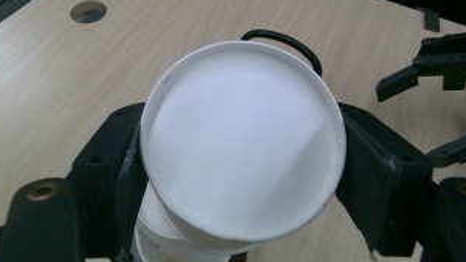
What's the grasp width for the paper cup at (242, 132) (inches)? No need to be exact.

I'd say 2 in.

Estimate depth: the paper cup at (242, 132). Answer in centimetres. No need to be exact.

The paper cup at (242, 132) sits about 8 cm away.

